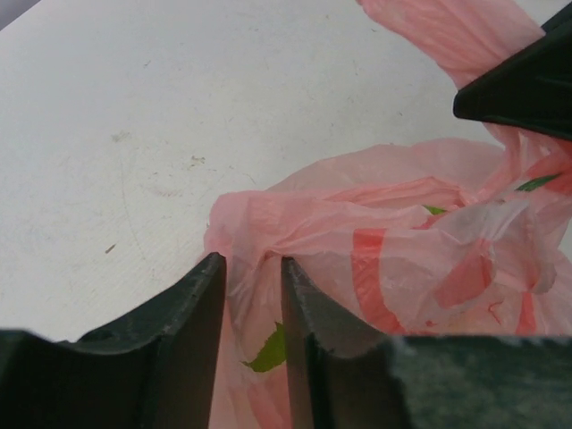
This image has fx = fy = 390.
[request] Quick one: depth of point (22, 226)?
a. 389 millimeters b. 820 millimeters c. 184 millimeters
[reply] a. 389 millimeters
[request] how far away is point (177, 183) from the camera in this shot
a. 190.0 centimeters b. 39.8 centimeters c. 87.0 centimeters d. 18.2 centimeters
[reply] b. 39.8 centimeters
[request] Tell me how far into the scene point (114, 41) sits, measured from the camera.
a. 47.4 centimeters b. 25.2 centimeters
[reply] a. 47.4 centimeters
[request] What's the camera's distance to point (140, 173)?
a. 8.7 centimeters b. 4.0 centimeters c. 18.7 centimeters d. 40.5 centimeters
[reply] d. 40.5 centimeters
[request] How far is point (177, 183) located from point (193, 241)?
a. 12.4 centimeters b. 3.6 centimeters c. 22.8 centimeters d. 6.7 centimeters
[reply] d. 6.7 centimeters
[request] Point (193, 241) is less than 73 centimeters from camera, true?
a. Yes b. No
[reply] a. Yes
